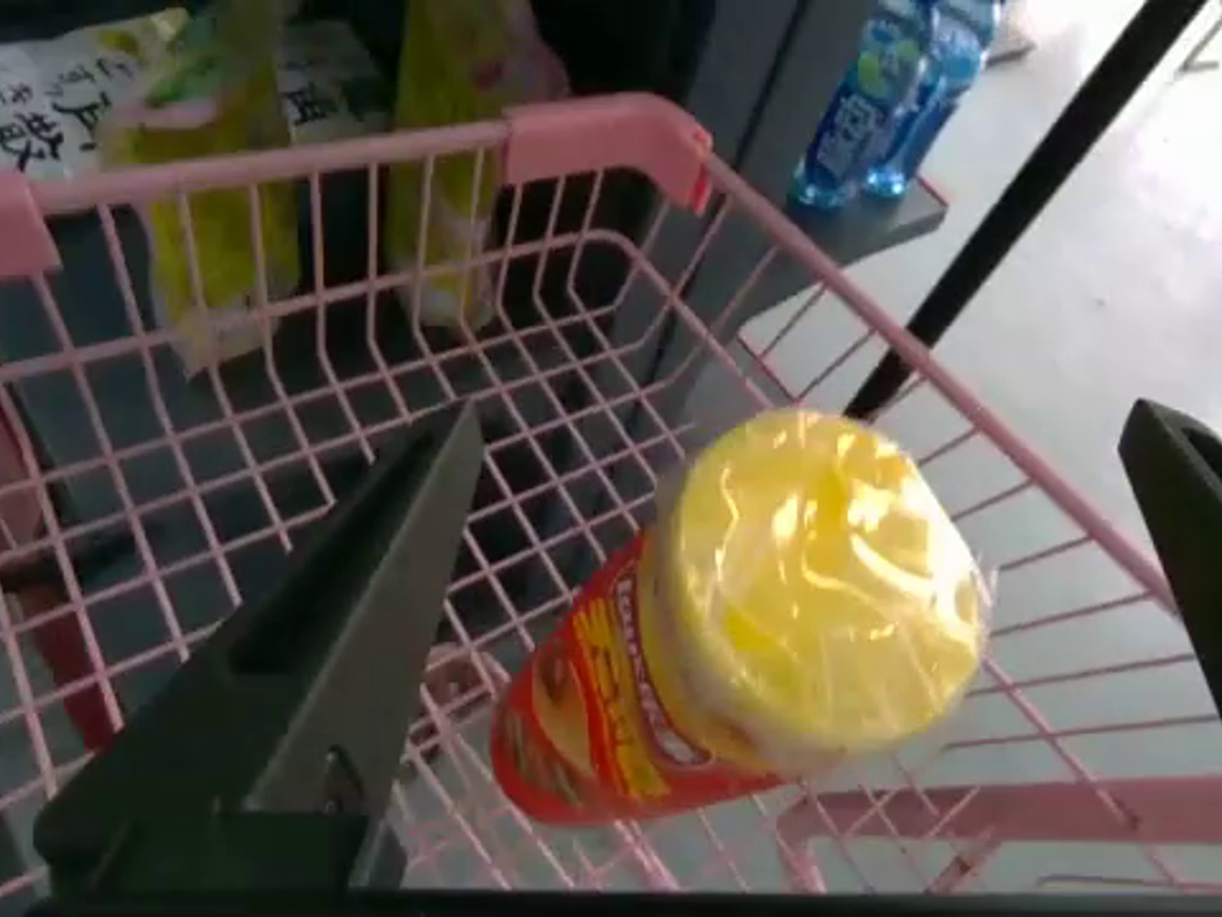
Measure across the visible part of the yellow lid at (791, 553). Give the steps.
Actual span ≈ 6.6 cm
Endpoints: (719, 439), (907, 735)
Span in pixels = √((907 - 719)² + (735 - 439)²) = 351 px
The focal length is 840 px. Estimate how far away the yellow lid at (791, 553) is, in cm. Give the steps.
Distance from the camera = focal length × actual span / span in pixels = 840 × 6.6 / 351 = 15.8 cm
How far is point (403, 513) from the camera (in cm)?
9.7
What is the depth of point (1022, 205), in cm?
51.0
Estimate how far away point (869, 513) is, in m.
0.167
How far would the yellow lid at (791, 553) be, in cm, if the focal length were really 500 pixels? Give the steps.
Distance from the camera = focal length × actual span / span in pixels = 500 × 6.6 / 351 = 9.4 cm
